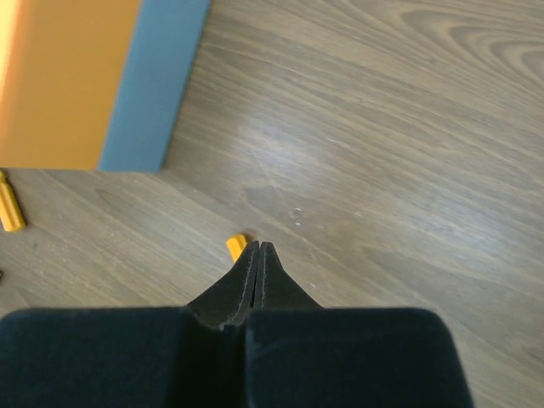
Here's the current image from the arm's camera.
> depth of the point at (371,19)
25.0cm
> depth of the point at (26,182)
35.1cm
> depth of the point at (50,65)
18.9cm
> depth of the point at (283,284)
9.5cm
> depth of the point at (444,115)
24.1cm
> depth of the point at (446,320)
25.1cm
